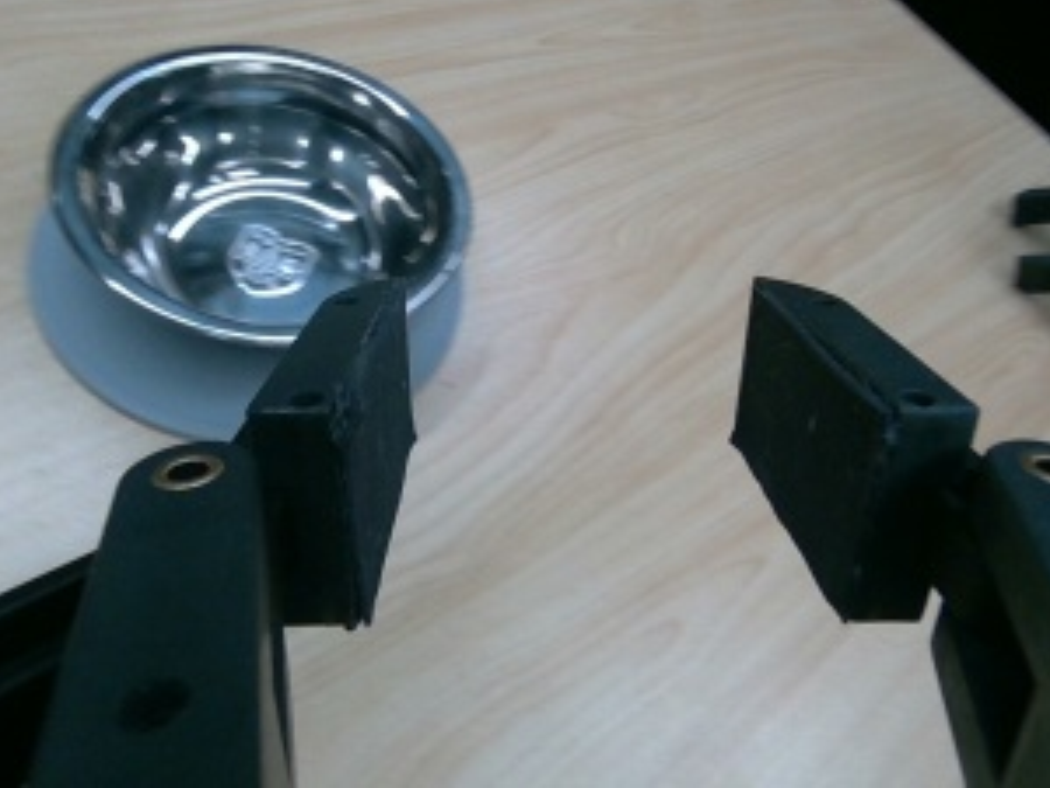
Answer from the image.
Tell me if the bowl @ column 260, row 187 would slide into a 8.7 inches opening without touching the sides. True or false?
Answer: True.
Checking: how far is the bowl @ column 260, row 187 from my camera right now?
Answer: Approximately 12.2 inches.
